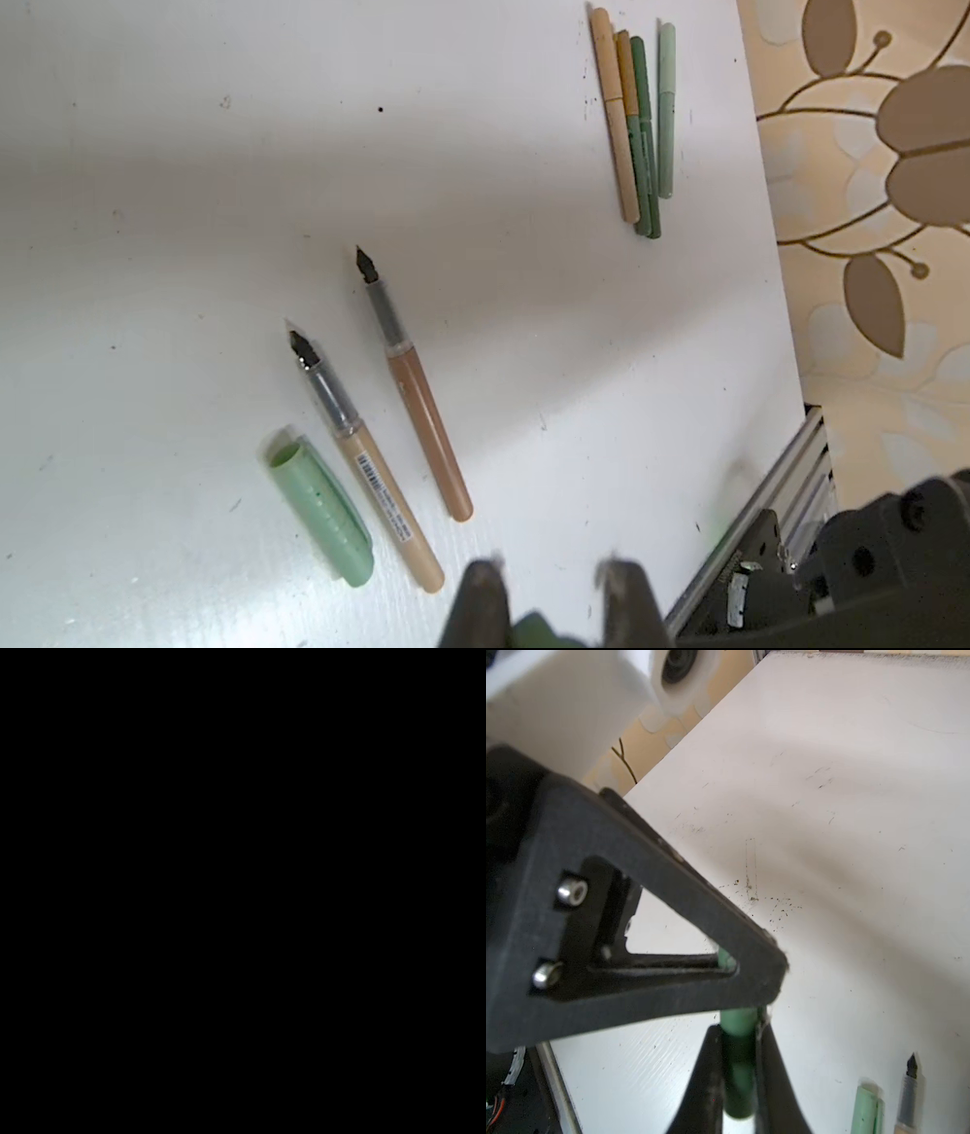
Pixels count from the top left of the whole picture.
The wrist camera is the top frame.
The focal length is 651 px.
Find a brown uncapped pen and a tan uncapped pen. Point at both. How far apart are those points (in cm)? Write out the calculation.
Brown uncapped pen: pixel (420, 393), depth ≈ 28.2 cm
Tan uncapped pen: pixel (367, 456), depth ≈ 26.0 cm
Gap in the image plane ≈ 2.5 cm
Depth gap = 28.2 − 26.0 = 2.2 cm
Total distance = √(gap in the image plane² + depth gap²) = √(2.5² + 2.2²) = 3.3 cm
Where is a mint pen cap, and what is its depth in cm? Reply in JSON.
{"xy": [324, 505], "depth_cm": 23.5}
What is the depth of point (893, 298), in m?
0.712
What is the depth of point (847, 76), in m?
0.712
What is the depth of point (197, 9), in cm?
23.2
